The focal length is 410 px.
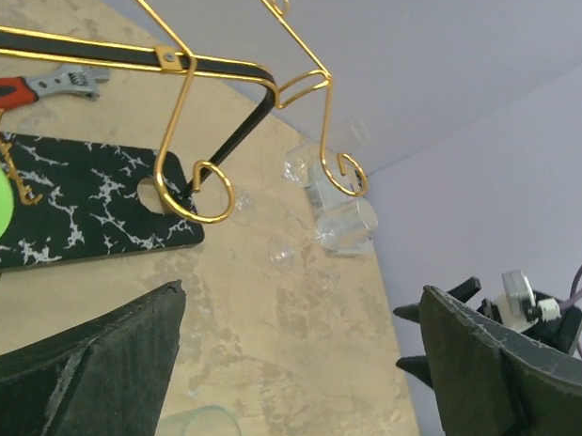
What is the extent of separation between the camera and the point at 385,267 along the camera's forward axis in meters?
1.048

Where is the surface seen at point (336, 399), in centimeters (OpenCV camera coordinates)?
(7.5, 30.3, 66.1)

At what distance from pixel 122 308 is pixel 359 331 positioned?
73.9cm

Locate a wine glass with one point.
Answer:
(198, 428)

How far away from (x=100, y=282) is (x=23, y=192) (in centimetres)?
11.6

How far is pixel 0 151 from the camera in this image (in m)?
0.409

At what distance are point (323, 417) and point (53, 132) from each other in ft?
1.768

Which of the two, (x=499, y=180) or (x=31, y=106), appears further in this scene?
(x=499, y=180)

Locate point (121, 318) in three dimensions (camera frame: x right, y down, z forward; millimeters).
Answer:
(-43, 26, 107)

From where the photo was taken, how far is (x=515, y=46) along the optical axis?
0.796 meters

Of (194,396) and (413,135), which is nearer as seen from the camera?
(194,396)

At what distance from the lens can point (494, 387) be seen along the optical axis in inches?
3.15

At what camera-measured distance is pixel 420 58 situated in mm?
803

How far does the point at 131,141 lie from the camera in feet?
1.850

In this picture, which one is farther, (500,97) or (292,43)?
(500,97)

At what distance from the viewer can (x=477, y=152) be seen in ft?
3.188

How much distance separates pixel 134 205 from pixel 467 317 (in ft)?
1.511

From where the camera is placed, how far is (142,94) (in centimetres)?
61.5
